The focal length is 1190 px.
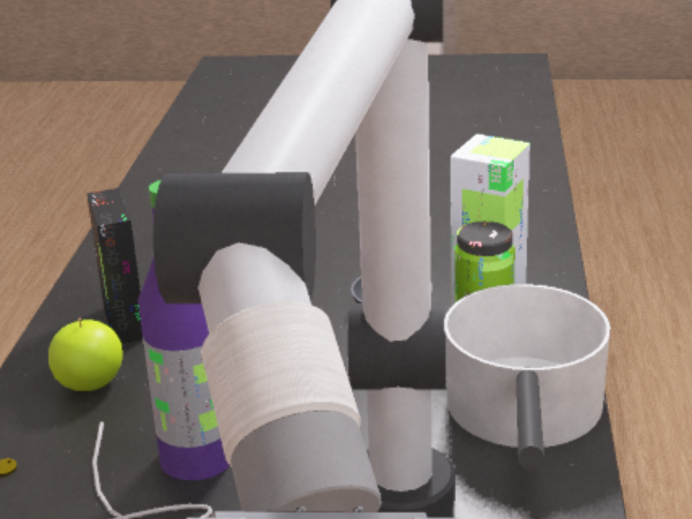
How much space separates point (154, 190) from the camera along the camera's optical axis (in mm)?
1067

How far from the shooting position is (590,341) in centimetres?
127.8

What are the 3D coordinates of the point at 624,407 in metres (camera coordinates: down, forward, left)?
(0.325, 2.611, -0.612)

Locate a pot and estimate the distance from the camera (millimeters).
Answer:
[525,341], 1334 millimeters

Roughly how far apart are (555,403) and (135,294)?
51.0 centimetres

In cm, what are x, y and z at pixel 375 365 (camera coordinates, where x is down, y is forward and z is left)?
(9.1, 102.6, -2.5)

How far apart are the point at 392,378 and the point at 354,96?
0.331 m

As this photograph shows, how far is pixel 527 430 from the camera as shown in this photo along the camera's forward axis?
40.54 inches

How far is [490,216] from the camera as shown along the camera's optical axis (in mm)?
1366

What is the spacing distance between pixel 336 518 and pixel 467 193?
0.814m

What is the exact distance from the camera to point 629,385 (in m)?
2.687

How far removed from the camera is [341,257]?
5.203 ft

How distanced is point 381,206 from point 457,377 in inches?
12.26

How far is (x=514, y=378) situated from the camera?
1.165m

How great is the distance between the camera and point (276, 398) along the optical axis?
59.8cm

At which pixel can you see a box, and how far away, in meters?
(115, 263), 1.366 meters
